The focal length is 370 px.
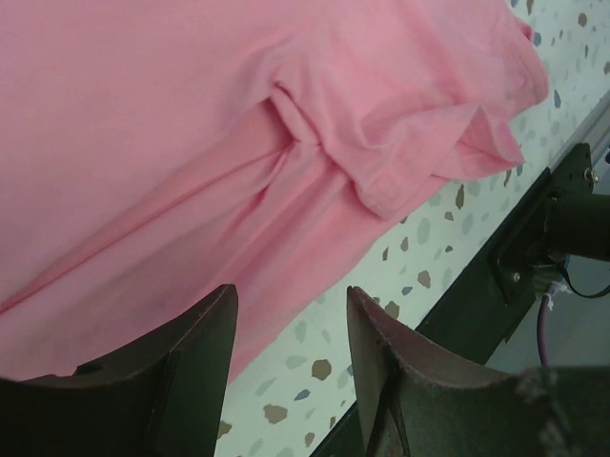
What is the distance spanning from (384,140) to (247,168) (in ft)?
0.253

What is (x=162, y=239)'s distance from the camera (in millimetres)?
167

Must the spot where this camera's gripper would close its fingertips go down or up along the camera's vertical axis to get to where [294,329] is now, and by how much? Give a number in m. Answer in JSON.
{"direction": "down", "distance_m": 0.037}

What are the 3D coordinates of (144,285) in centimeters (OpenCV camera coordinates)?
(-7.6, 2.4, 16.8)

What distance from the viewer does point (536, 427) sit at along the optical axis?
3.4cm

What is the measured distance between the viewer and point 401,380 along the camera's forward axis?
6.6 cm

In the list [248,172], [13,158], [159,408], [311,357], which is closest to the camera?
[159,408]

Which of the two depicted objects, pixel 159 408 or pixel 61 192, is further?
pixel 61 192

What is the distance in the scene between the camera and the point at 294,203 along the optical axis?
0.206 m

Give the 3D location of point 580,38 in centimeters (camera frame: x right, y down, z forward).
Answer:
(27.7, -19.8, 37.7)

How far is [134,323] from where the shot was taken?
171mm

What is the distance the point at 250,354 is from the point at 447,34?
0.240 metres

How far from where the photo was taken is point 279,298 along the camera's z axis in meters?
0.211

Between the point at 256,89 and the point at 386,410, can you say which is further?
the point at 256,89

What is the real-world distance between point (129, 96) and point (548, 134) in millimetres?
390

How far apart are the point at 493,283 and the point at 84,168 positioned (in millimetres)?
348

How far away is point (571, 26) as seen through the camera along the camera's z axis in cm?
36.2

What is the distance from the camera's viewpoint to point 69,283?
153 millimetres

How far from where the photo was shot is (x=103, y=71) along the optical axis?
0.481ft

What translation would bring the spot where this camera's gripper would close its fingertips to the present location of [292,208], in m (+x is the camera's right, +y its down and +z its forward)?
(-0.002, -0.037, 0.058)

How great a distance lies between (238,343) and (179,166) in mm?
98

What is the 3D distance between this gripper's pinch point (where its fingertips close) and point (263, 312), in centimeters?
6.4

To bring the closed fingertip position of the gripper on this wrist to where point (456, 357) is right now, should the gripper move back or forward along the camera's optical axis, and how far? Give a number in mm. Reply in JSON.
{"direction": "back", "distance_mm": 67}

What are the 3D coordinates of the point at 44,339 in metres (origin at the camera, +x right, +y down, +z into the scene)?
(-0.112, 0.045, 0.154)

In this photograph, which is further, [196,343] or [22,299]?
[22,299]

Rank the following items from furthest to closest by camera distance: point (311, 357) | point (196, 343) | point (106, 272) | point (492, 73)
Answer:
point (492, 73), point (311, 357), point (106, 272), point (196, 343)

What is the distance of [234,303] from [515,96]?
0.282 metres
